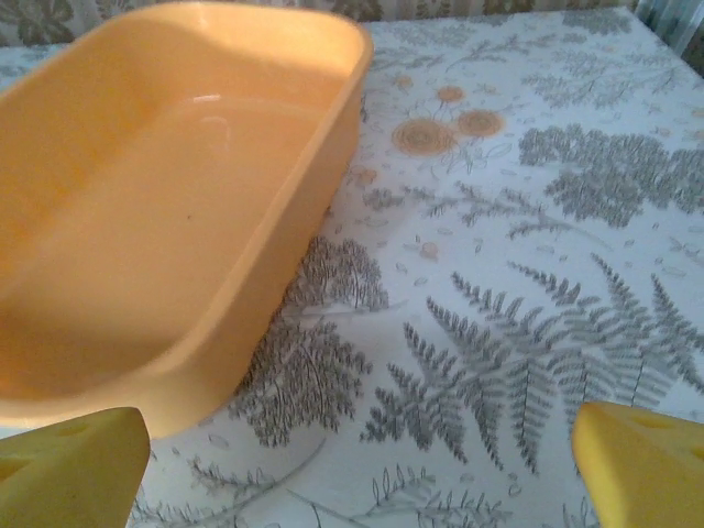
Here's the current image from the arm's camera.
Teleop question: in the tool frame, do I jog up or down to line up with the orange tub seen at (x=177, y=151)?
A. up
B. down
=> A.
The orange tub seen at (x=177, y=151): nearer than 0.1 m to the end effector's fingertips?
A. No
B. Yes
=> A.
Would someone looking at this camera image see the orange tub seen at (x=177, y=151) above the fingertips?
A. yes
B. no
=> A.
